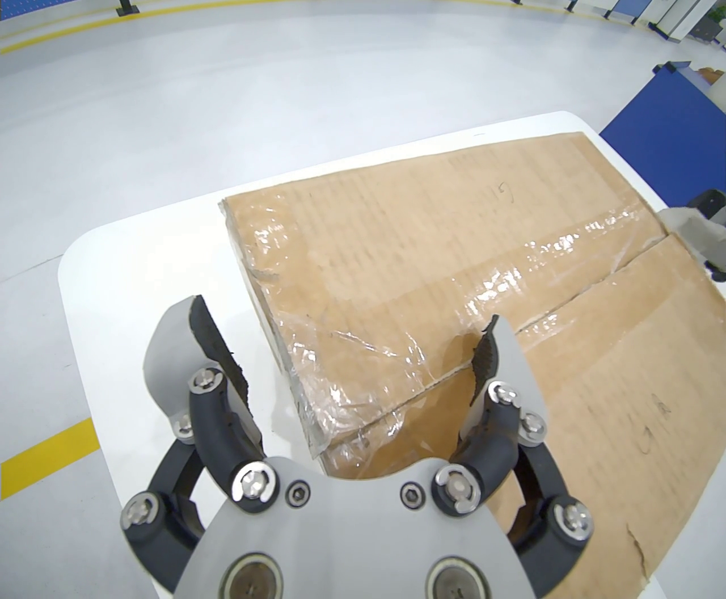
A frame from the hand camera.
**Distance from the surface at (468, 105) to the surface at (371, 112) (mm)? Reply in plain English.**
A straight line from the surface at (371, 112) to the surface at (468, 105) would be 739 millimetres long.

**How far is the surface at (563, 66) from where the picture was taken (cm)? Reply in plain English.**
The surface at (563, 66) lies at roughly 241.1 centimetres from the camera.

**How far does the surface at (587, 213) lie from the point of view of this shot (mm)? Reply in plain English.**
The surface at (587, 213) has a depth from the camera of 181 millimetres.

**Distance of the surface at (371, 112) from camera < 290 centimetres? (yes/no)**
Yes

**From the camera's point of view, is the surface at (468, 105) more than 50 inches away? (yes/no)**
Yes

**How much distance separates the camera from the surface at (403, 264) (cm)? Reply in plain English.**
The surface at (403, 264) appears at a camera distance of 13.1 centimetres.

